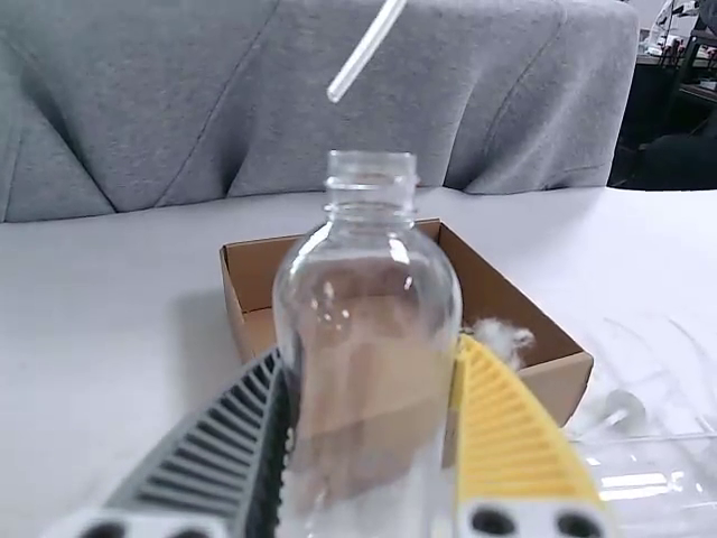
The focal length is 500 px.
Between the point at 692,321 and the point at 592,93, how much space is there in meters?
0.254

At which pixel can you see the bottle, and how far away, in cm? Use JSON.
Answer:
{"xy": [370, 337], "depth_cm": 10.4}

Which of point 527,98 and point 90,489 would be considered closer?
point 90,489

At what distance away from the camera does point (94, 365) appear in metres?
0.306

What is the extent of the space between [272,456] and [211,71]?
36.2 centimetres

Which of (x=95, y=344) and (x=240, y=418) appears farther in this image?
(x=95, y=344)

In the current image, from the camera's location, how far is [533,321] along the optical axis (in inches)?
11.75

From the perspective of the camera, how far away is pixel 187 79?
0.390 m

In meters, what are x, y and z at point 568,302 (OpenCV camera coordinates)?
(0.152, 0.022, 0.370)

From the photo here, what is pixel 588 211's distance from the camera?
51.3 cm

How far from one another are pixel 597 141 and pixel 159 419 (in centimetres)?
50.1

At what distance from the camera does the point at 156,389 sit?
0.289 meters

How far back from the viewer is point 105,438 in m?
0.258

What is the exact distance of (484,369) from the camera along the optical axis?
0.109 meters

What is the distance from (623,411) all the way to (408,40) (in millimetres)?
306

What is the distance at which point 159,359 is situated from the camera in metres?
0.311

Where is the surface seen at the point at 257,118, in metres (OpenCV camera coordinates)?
(-0.090, -0.133, 0.442)

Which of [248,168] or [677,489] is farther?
[248,168]
